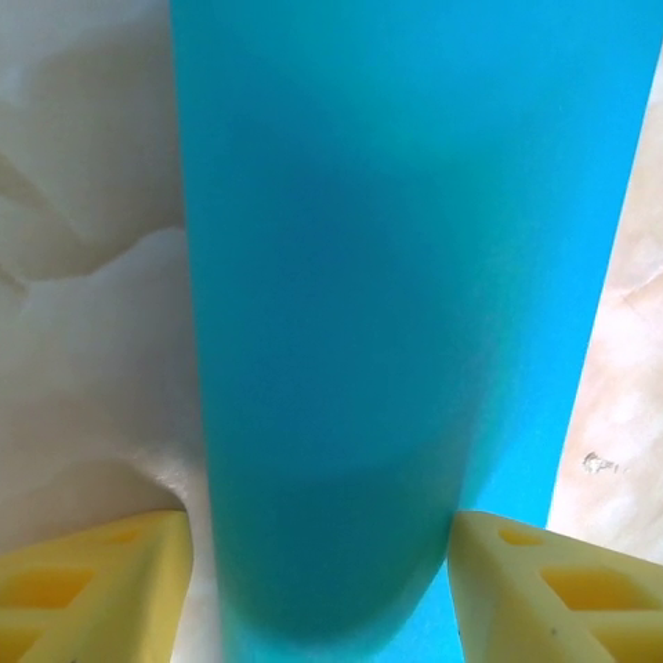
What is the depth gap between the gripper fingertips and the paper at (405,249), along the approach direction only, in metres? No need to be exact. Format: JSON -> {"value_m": 0.01}
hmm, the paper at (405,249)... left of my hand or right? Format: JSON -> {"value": "right"}
